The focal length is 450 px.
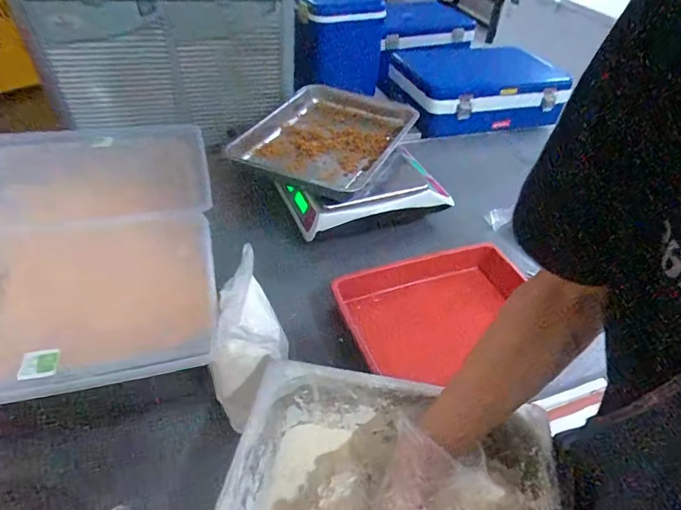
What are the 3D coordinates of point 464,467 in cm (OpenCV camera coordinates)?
(13.3, 22.8, 47.6)

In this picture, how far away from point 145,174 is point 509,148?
3.291 feet

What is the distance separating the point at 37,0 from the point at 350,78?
87.5 cm

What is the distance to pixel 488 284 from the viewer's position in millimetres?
898

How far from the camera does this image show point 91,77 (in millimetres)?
1038

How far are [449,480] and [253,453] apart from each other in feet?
0.68

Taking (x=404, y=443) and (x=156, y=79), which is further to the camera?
(x=156, y=79)

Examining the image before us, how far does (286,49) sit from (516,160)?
736mm

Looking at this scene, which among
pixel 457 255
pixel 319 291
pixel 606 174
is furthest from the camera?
pixel 319 291

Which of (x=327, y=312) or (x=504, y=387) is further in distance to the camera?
(x=327, y=312)

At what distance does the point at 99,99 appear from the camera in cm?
112.0

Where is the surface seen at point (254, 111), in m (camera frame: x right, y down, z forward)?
(-0.229, -0.389, 1.233)

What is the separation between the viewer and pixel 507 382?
1.459ft

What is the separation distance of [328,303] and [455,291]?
0.27 metres

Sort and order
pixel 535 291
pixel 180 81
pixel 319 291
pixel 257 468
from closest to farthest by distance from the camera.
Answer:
pixel 535 291, pixel 257 468, pixel 319 291, pixel 180 81

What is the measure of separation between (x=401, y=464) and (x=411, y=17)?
1.60 m

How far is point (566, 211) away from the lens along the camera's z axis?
36.3 cm

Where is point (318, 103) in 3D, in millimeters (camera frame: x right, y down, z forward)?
(-51, -366, 1092)

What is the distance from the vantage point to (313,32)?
117.3 cm

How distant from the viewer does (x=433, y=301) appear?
2.849 feet

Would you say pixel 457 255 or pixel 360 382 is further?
pixel 457 255

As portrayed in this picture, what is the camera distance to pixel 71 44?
0.93m

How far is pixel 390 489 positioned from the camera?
1.494 feet
